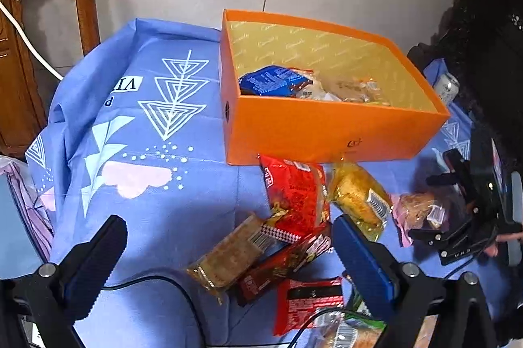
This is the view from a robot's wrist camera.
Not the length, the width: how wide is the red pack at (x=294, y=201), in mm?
My estimate is 67 mm.
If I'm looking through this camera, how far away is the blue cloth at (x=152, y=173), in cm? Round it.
30 cm.
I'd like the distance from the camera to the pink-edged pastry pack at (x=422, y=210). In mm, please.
It's roughly 252 mm from the lens.
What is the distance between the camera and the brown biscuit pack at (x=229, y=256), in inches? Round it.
Approximately 9 in.
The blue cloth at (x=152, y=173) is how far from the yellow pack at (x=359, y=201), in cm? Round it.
About 25 cm, straight-line.
